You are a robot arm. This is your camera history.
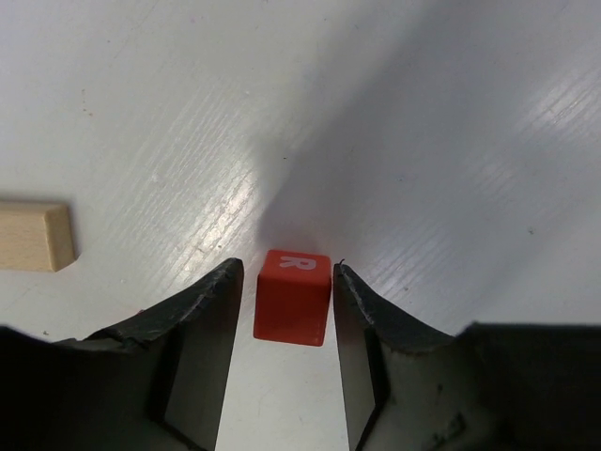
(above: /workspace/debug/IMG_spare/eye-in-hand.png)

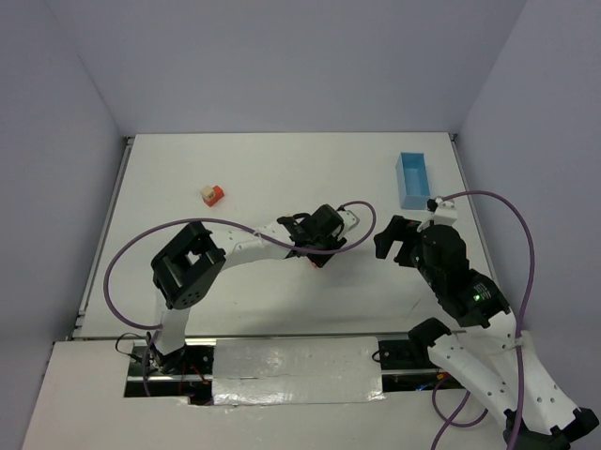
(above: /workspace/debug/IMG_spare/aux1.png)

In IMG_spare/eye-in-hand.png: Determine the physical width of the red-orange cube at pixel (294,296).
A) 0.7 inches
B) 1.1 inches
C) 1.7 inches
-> B) 1.1 inches
